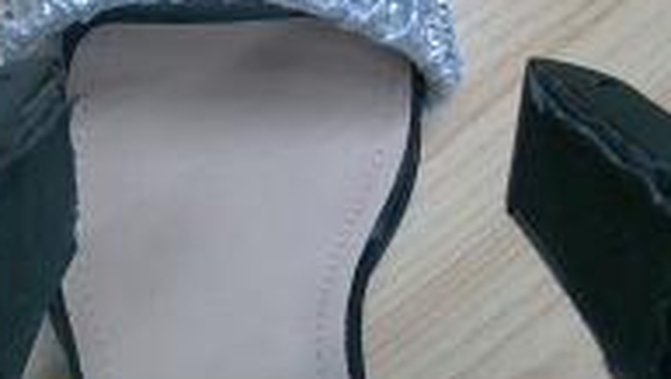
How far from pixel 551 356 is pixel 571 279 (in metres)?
0.090

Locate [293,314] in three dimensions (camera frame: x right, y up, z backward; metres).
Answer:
(-0.008, -0.022, -0.140)

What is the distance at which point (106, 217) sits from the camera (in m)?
0.138

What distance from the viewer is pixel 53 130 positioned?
91 millimetres

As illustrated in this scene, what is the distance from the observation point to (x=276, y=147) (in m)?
0.158

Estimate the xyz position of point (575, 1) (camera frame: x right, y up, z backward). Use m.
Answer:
(0.068, 0.054, -0.222)

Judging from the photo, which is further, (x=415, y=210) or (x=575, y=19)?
(x=575, y=19)

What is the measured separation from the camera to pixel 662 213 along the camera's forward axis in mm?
81

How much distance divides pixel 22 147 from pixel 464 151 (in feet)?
0.424

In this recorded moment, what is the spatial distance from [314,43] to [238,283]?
60 millimetres

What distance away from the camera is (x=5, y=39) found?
0.128 m

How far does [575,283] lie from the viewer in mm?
99

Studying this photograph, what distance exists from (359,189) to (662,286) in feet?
0.276

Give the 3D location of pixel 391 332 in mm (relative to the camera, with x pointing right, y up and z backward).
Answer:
(12, -31, -171)

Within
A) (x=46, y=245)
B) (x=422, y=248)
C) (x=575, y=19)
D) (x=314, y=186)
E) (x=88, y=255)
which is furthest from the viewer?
(x=575, y=19)

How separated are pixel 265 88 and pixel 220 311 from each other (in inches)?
2.04

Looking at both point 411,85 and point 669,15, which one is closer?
point 411,85

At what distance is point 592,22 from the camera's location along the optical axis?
8.72 inches

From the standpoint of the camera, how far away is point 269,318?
0.450ft

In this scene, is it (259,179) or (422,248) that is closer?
(259,179)

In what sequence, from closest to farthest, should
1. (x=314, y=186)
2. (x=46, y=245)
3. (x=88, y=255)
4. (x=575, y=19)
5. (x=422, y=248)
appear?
(x=46, y=245)
(x=88, y=255)
(x=314, y=186)
(x=422, y=248)
(x=575, y=19)

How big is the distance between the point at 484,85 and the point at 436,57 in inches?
1.79

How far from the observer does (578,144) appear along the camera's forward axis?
3.71 inches
